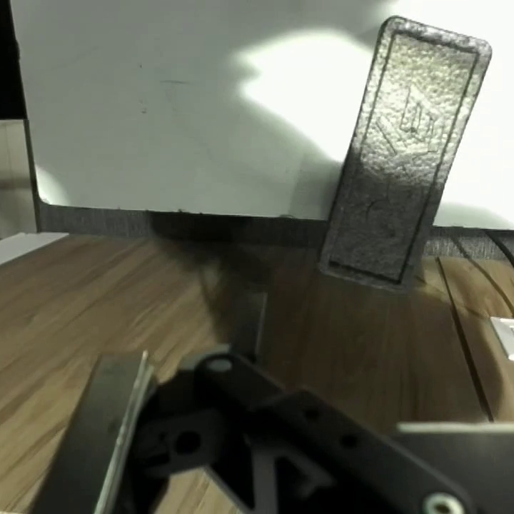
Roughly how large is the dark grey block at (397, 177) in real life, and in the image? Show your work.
Actual size ≈ 13.2 cm
Edges: (368, 284), (439, 29)
Size in pixels = sqrt((439 - 368)^2 + (284 - 29)^2) = 265 px
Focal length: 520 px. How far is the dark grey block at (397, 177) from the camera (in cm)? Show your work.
Depth = focal length * actual size / size in pixels = 520 * 13.2 / 265 = 25.9 cm
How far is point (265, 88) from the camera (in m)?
0.271
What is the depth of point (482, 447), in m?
0.092
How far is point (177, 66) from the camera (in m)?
0.274
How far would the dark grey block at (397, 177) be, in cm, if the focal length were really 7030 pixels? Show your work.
Depth = focal length * actual size / size in pixels = 7030 * 13.2 / 265 = 350.2 cm
